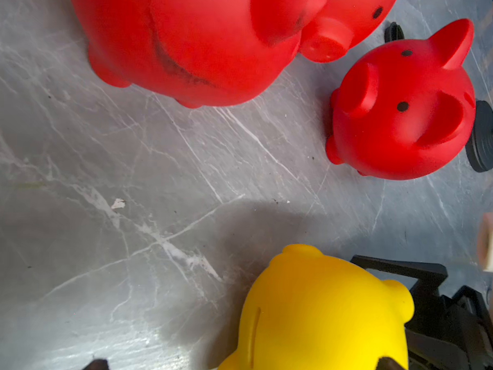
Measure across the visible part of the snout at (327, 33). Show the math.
Physical size ~ 2.9 cm
Edge pixels: (323, 62), (330, 18)
Apparent size = sqrt((330 - 323)**2 + (62 - 18)**2) = 45 px
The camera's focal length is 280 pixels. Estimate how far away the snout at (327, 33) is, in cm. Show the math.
Distance = focal length * physical size / apparent size = 280 * 2.9 / 45 = 18.0 cm
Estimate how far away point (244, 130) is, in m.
0.216
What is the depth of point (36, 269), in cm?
14.3
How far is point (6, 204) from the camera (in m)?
0.137
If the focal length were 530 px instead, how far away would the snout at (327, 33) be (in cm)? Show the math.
Distance = focal length * physical size / apparent size = 530 * 2.9 / 45 = 34.2 cm
